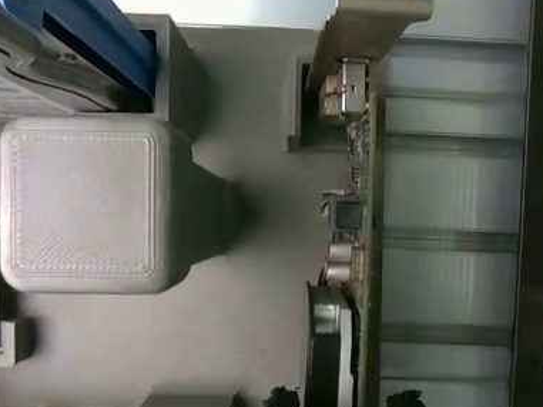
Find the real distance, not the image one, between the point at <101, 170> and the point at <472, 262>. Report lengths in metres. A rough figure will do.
approx 0.18 meters
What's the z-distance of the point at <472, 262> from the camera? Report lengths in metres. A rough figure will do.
It's 0.23 meters away.
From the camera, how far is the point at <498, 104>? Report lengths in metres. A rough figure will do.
Roughly 0.23 meters.
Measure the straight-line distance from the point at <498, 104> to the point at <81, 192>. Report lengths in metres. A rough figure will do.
Estimated: 0.19 meters.
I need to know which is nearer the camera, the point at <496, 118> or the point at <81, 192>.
The point at <81, 192> is the nearer one.
